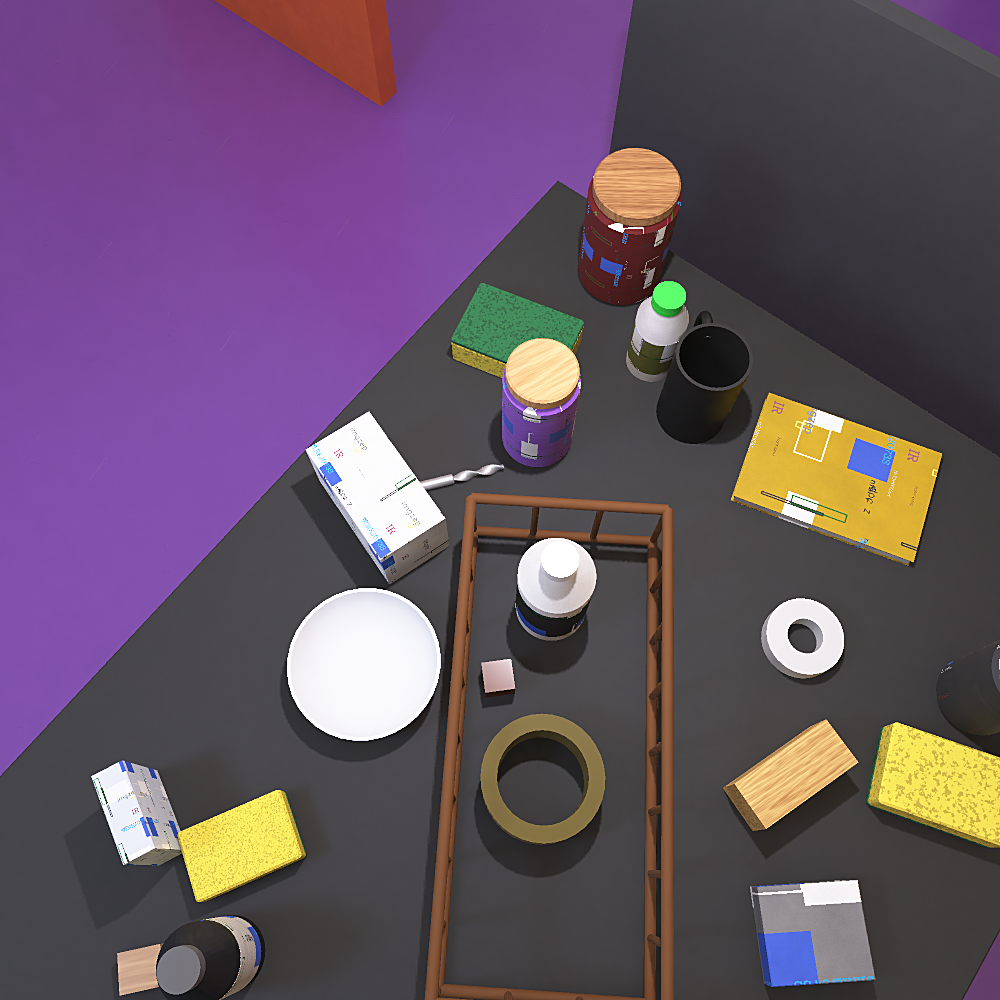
- true distance the sponge @ x=241, y=845 to the bottle @ x=554, y=588 (cm): 33.5
- the bottle @ x=554, y=588 distance to camera (cm): 76.8
- the sponge @ x=241, y=845 depth value (cm): 78.6
- which nearer the spot at x=3, y=721 vs the spot at x=448, y=986: spot at x=448, y=986
